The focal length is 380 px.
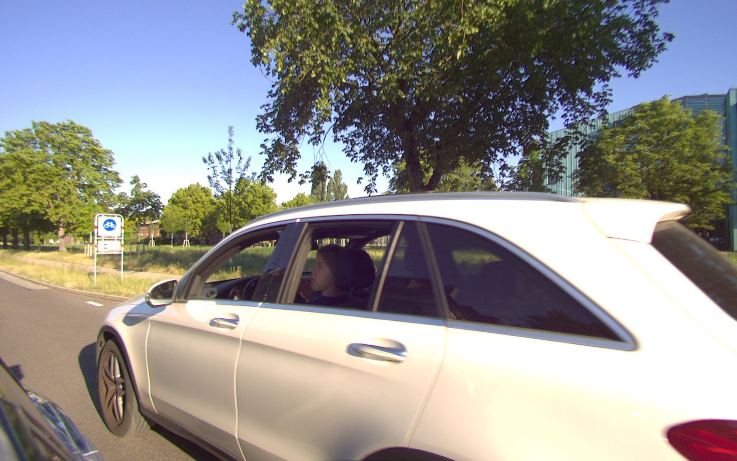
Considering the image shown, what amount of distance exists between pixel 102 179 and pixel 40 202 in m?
6.14

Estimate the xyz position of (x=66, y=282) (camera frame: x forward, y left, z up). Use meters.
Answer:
(11.65, 9.03, -1.59)

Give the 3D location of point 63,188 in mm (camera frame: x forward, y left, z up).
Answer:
(33398, 26083, 3481)

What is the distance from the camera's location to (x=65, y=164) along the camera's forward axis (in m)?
36.9

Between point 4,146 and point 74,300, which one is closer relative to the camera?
point 74,300

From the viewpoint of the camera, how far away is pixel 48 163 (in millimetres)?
34144

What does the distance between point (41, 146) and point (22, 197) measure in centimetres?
517

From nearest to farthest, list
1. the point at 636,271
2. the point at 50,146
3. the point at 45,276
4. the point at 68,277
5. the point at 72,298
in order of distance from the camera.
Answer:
the point at 636,271, the point at 72,298, the point at 68,277, the point at 45,276, the point at 50,146

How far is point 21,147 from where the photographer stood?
33.2 metres

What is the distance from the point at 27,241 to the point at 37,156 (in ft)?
79.2

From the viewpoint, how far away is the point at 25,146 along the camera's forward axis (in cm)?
3360

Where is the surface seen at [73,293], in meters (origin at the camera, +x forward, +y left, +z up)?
(10.35, 7.80, -1.69)

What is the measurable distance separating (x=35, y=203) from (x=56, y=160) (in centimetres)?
755

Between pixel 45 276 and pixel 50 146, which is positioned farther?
pixel 50 146

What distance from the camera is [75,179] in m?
35.7

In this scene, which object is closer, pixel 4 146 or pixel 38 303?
pixel 38 303

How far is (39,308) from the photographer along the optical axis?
26.9ft

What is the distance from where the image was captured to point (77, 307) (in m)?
8.14

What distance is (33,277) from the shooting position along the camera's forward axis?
48.9ft

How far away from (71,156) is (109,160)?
2936 millimetres

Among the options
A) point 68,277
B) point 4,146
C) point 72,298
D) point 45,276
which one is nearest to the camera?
point 72,298

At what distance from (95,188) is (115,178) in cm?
251

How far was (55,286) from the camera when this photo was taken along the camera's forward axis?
1191 centimetres
